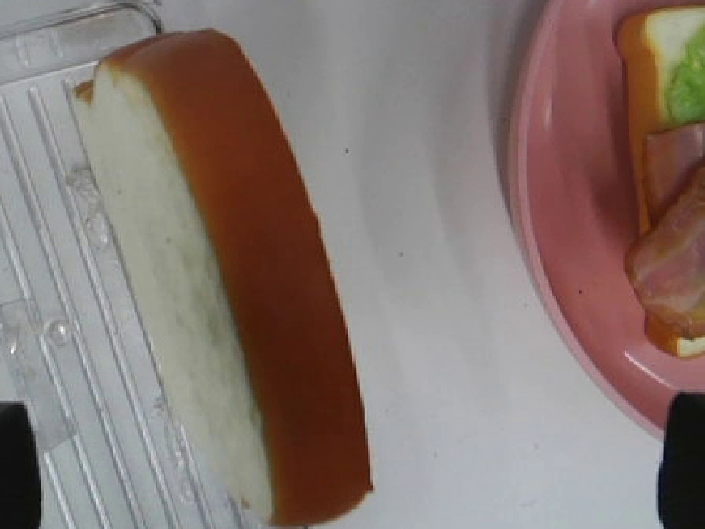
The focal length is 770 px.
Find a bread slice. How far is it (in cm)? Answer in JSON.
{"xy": [206, 205], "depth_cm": 12.9}
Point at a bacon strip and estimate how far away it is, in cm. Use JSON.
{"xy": [690, 282], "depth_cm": 23.6}
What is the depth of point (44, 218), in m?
0.254
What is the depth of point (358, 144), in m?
0.260
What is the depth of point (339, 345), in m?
0.135
